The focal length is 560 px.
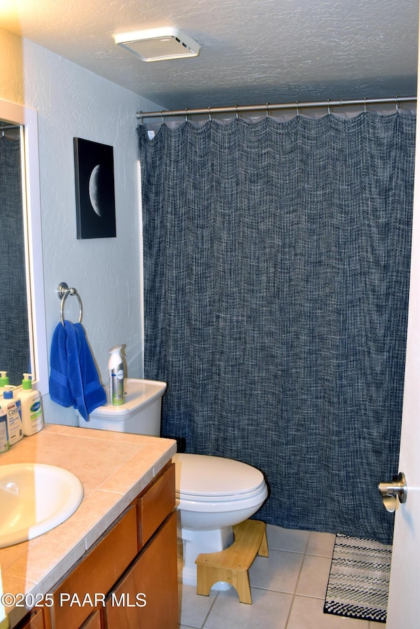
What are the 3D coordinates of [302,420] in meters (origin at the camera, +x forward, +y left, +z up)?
(2.65, -0.44, -0.50)

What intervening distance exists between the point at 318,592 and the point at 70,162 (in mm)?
1982

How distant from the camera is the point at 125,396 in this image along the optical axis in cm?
234

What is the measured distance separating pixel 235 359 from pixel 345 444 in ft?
2.11

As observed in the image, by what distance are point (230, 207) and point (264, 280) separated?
1.24 feet

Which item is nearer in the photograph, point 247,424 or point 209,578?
point 209,578

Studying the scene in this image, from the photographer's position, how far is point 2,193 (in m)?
1.78

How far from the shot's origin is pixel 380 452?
8.46 feet

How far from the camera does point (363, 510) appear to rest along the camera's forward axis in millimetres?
2654

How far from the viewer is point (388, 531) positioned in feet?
8.63

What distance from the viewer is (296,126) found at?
2.49 m

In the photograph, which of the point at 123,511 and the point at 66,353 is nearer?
the point at 123,511

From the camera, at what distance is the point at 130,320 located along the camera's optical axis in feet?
8.91

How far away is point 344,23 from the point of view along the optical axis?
5.74 ft

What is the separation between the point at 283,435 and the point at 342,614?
0.79 meters

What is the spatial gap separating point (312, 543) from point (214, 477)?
73 centimetres

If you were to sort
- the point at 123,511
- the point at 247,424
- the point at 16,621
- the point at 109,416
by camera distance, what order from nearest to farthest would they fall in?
the point at 16,621
the point at 123,511
the point at 109,416
the point at 247,424

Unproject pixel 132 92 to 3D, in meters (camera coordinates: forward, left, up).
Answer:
(2.61, 0.36, 1.03)

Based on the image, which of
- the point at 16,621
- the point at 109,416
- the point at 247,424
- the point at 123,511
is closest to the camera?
the point at 16,621

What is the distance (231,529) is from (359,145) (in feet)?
5.74

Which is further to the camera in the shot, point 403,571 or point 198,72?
point 198,72

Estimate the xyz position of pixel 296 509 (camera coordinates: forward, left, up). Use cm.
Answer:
(274, -42, -95)

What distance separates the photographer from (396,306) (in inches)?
97.4
